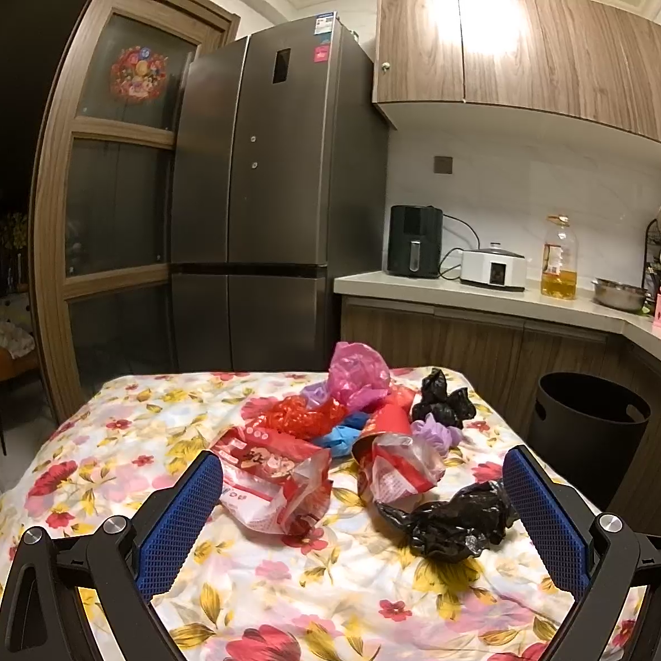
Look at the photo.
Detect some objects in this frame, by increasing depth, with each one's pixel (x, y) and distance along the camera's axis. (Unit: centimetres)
black plastic bag: [478, 516], 26.5 cm
red plastic packaging bag: [275, 482], 31.4 cm
pink plastic bag: [399, 466], 33.6 cm
red plastic bag: [291, 416], 40.5 cm
black trash can: [588, 429], 41.4 cm
purple plastic bag: [442, 437], 44.0 cm
pink plastic bag: [358, 376], 48.2 cm
black plastic bag: [452, 410], 49.2 cm
red plastic bag: [401, 396], 51.9 cm
purple plastic bag: [316, 394], 54.2 cm
gray refrigerator: [279, 173], 95.7 cm
white rice cooker: [494, 266], 117.1 cm
black air fryer: [414, 248], 128.8 cm

